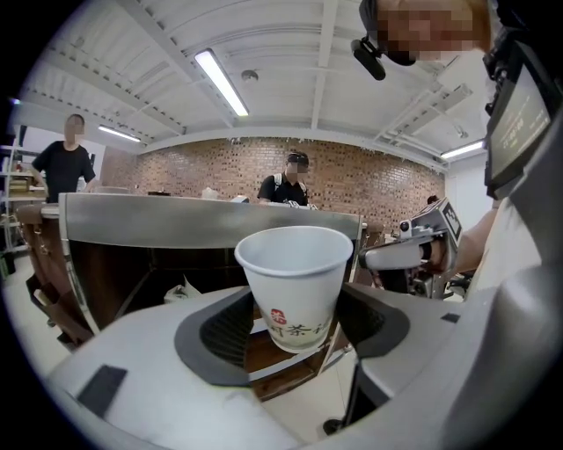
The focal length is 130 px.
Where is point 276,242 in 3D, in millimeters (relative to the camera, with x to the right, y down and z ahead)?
(-10, 17, 115)

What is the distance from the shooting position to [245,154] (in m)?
2.293

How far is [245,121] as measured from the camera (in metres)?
2.237

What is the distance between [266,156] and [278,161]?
234mm

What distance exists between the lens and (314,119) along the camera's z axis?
77.22 inches

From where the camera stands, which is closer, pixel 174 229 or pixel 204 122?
pixel 174 229

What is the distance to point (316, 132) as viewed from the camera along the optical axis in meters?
2.194

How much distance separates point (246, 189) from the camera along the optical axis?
7.731 feet

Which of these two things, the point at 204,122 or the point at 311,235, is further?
the point at 204,122

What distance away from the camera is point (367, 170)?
7.331 ft

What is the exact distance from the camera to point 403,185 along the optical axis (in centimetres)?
219.9

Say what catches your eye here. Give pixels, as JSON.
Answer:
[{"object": "paper cup", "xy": [295, 272]}]

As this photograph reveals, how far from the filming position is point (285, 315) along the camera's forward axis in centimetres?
8.1

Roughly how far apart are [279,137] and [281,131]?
0.136 m

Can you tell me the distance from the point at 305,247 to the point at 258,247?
42mm

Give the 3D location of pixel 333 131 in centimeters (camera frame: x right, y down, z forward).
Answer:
(86.5, -175.2, 217.4)

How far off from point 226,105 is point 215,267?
8.816 ft

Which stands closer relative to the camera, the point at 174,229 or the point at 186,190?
the point at 174,229
